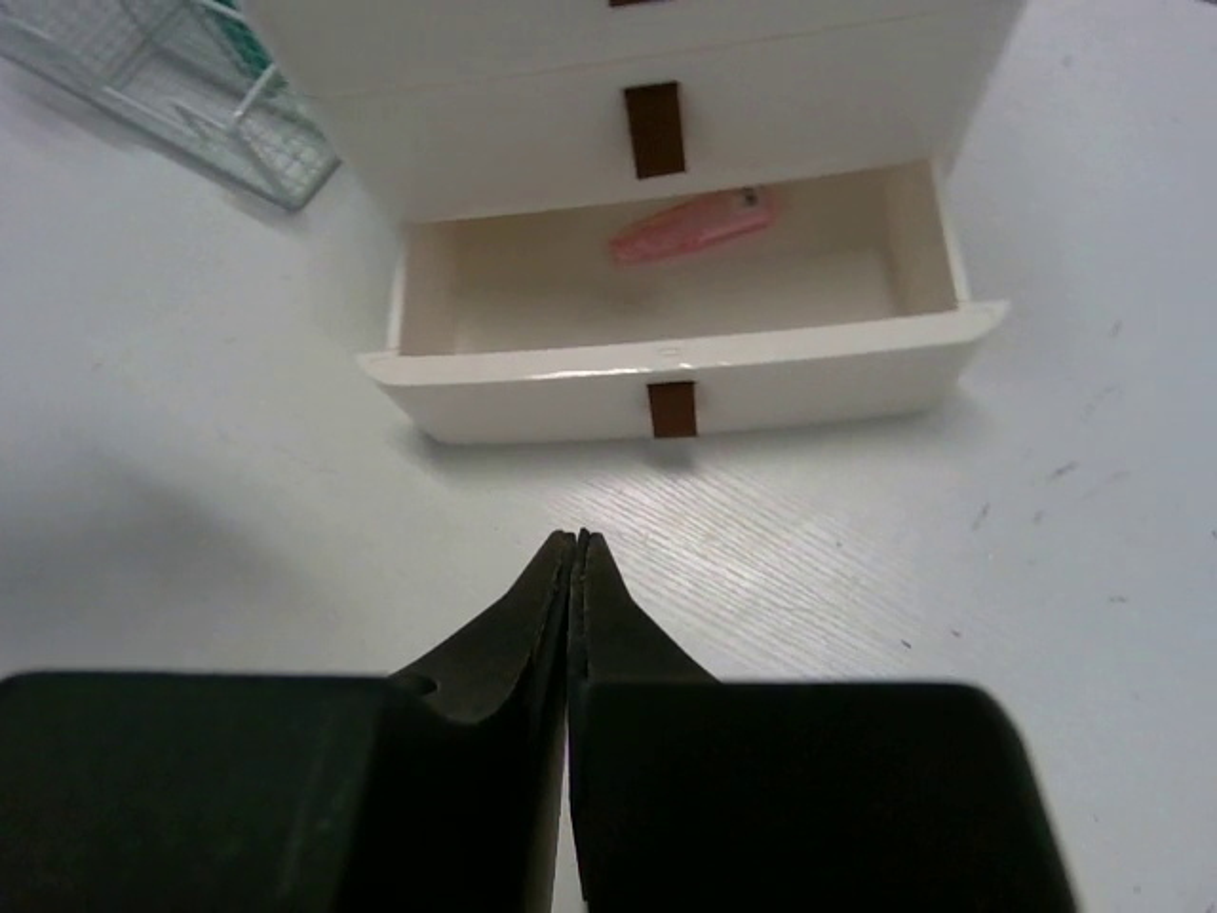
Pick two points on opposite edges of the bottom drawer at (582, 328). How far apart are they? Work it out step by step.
Physical size ≈ 25.1 cm
Opposite edges: (361, 357), (965, 280)
Apparent size = √((965 − 361)² + (357 − 280)²) = 609 px
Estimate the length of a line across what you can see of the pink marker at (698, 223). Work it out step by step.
Physical size ≈ 8.5 cm
Opposite edges: (613, 252), (770, 200)
Apparent size = √((770 − 613)² + (252 − 200)²) = 165 px
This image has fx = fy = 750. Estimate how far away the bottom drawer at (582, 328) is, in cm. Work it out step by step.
Depth = focal length × physical size / apparent size = 750 × 25.1 / 609 = 30.9 cm
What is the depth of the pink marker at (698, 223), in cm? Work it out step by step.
Depth = focal length × physical size / apparent size = 750 × 8.5 / 165 = 38.6 cm
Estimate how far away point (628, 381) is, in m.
0.309
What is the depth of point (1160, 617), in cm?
31.5
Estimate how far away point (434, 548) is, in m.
0.369
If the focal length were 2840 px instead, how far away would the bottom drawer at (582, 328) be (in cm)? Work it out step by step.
Depth = focal length × physical size / apparent size = 2840 × 25.1 / 609 = 117.1 cm
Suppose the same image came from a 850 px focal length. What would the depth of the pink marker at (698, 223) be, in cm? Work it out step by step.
Depth = focal length × physical size / apparent size = 850 × 8.5 / 165 = 43.8 cm
